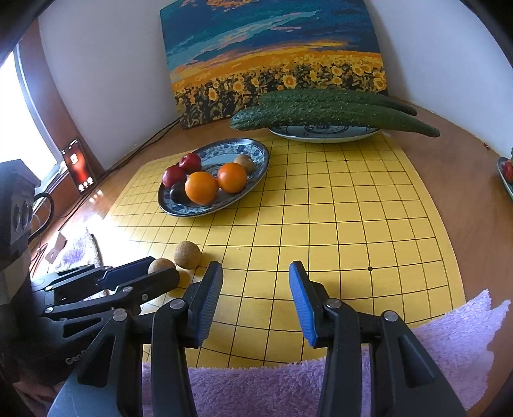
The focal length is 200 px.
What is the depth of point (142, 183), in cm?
30.3
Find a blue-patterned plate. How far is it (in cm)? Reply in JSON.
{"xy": [221, 152], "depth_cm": 27.5}
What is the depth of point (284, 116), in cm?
22.2
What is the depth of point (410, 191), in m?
0.155
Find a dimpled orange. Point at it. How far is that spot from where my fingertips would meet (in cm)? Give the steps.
Where the fingertips would meet: at (258, 269), depth ≈ 12.9 cm
Dimpled orange: at (202, 187), depth ≈ 18.8 cm
Forward = object depth - fingertip depth = 18.8 - 12.9 = 5.9 cm
Right of the fingertips ≈ -5.5 cm
Down from the fingertips ≈ -6.4 cm
Straight-line distance = √(forward² + right² + down²) = √(5.9² + (-5.5)² + (-6.4)²) = 10.3 cm
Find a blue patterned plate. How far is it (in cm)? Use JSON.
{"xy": [312, 138], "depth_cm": 20.2}
